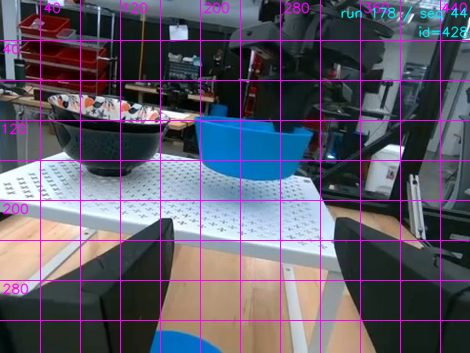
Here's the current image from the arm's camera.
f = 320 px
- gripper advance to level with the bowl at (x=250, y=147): 17.7cm.
